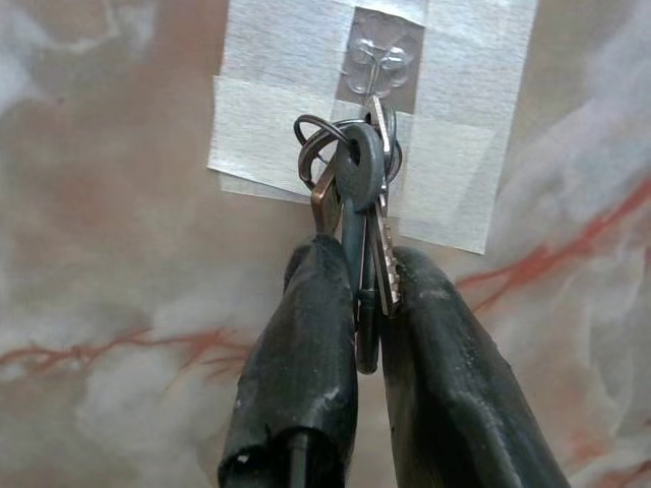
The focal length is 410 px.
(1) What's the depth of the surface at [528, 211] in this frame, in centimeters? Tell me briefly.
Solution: The surface at [528, 211] has a depth from the camera of 13.8 centimeters.
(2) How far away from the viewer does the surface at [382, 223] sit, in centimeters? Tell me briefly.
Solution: The surface at [382, 223] has a depth from the camera of 9.4 centimeters.
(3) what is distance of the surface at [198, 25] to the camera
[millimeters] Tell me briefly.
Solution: Relative to the camera, the surface at [198, 25] sits at a depth of 106 millimeters.
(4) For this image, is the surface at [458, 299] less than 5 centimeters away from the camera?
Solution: Nope
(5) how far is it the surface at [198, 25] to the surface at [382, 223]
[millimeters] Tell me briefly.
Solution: As the crow flies, the surface at [198, 25] to the surface at [382, 223] is 70 millimeters.
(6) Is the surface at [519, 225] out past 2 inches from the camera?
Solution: Yep
